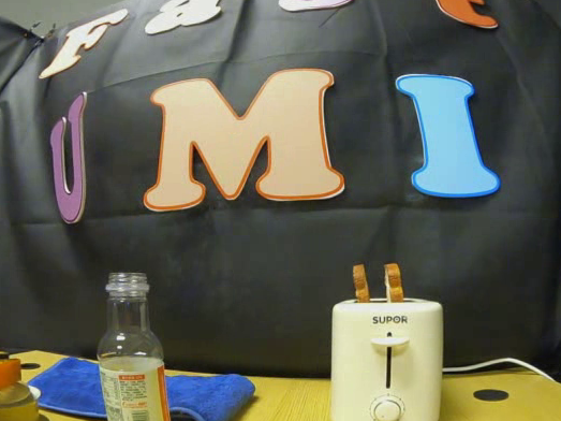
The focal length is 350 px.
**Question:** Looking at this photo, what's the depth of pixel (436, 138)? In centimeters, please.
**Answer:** 57.0 centimeters.

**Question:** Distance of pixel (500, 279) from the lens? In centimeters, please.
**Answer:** 48.4 centimeters.

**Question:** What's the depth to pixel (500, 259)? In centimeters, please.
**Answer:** 49.1 centimeters.

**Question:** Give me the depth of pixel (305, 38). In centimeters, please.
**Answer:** 69.2 centimeters.

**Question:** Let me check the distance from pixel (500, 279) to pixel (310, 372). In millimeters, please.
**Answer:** 394 millimeters.

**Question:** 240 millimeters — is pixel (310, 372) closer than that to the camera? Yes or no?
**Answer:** No.

